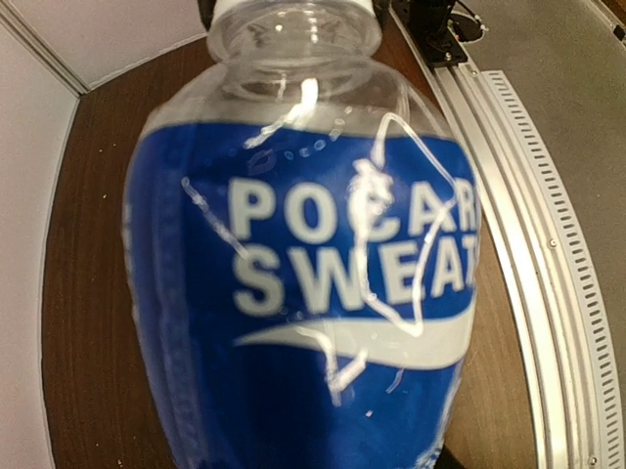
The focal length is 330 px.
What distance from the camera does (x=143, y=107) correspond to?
0.51 metres

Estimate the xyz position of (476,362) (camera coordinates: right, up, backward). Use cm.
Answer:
(16.5, -12.5, -30.9)

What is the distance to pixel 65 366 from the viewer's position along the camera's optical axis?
384mm

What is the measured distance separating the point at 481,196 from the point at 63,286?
2.090 ft

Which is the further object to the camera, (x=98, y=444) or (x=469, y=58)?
(x=469, y=58)

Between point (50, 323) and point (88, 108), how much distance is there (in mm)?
462

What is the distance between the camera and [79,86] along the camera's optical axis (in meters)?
0.59

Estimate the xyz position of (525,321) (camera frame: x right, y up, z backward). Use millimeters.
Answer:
(227, -86, -311)

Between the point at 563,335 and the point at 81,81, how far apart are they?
104.6 centimetres

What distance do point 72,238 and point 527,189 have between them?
69.1 centimetres

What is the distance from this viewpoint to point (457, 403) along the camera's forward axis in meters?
0.30

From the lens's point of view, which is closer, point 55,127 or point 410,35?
point 410,35

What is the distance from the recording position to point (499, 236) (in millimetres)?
344

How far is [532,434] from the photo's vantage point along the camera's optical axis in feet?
0.89

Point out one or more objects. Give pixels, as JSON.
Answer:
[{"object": "labelled bottle", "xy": [304, 283]}]

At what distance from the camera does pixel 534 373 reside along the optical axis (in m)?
0.29

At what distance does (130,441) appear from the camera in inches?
13.21

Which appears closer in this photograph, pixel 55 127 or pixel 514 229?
pixel 514 229
